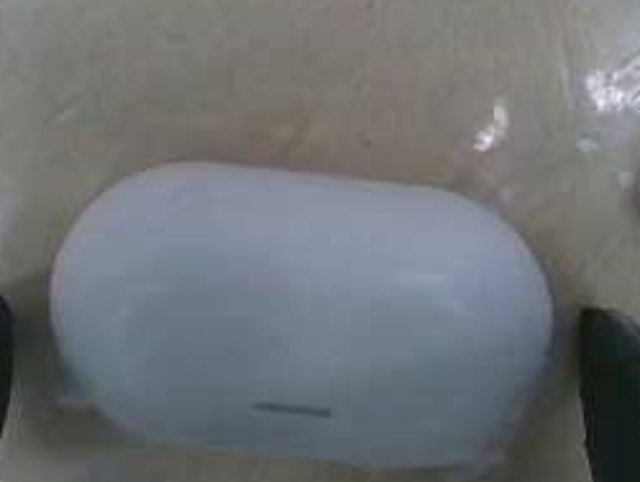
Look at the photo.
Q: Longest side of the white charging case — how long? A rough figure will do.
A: 67 millimetres.
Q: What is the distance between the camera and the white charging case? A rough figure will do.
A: 127 millimetres.
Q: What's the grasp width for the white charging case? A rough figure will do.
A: 37 millimetres.
